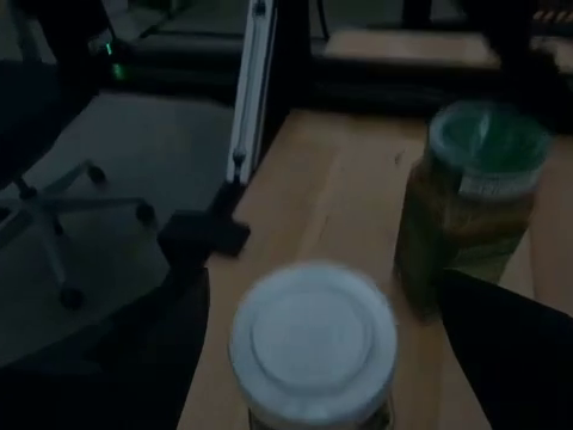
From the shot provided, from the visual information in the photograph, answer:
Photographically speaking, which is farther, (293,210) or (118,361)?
(293,210)

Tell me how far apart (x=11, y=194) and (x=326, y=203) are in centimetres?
152.4

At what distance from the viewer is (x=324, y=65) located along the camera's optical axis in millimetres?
380

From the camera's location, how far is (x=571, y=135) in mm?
304

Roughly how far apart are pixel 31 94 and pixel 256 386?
125.3 cm

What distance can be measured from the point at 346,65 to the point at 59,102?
39.12 inches

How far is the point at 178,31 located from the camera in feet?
8.867

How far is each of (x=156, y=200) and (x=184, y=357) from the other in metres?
1.502

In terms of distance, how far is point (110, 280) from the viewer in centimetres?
126.2

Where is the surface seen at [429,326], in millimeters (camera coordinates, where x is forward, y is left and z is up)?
(210, -78, -61)

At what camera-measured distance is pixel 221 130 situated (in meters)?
1.792

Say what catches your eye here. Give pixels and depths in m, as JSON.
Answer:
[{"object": "white-lidded jar", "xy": [314, 344], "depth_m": 0.098}, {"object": "green-lidded jar", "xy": [469, 196], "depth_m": 0.146}]

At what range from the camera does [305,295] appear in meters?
0.107

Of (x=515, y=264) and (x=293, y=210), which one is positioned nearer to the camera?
(x=515, y=264)

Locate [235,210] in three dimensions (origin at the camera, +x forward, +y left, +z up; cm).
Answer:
(28.6, 3.7, 0.3)

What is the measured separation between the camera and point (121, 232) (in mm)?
1405

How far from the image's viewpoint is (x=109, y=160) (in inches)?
67.59

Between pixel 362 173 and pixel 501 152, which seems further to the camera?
pixel 362 173
